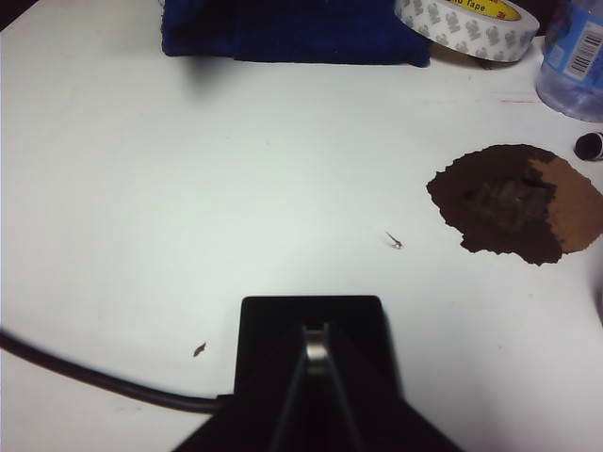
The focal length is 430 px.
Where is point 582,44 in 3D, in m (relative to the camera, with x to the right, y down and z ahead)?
(0.180, -0.118, 0.280)

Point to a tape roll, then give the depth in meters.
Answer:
(466, 26), 0.328 meters

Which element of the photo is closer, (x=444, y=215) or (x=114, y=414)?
(x=114, y=414)

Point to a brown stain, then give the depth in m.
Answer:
(518, 212), 0.233 m

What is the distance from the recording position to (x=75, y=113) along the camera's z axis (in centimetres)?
28.3

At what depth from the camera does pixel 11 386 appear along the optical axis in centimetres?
15.6

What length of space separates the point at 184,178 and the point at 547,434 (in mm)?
206

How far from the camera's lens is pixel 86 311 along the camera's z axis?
7.05 inches

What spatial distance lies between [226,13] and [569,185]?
0.30 meters

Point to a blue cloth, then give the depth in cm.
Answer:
[293,32], 34.9 cm

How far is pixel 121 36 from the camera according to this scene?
1.202 ft

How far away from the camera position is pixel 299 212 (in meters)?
0.22

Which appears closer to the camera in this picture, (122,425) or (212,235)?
(122,425)

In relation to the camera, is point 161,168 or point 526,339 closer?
point 526,339

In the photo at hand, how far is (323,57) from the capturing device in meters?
0.34

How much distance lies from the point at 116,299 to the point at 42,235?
0.197ft

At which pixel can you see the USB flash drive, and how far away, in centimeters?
(317, 351), 8.7 centimeters

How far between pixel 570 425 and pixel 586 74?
0.23m

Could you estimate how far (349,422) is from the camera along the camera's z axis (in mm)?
63

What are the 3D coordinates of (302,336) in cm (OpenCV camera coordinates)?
(-0.1, 2.3, 8.9)

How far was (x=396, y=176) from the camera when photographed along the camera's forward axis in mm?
249
